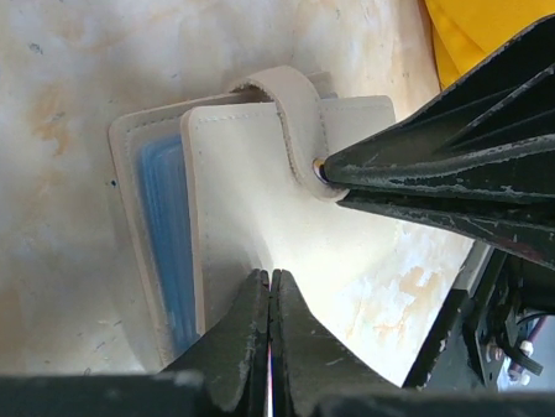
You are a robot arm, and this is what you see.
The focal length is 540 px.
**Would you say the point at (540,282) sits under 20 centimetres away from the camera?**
no

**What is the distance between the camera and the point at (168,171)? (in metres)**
0.136 metres.

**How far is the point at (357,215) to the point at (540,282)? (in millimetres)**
Roughly 256 millimetres.

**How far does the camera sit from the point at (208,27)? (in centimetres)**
Depth: 15.9 centimetres.

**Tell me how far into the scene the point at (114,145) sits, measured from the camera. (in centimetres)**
About 13.4 centimetres from the camera.

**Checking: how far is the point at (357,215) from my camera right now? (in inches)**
I'd say 7.6 inches.

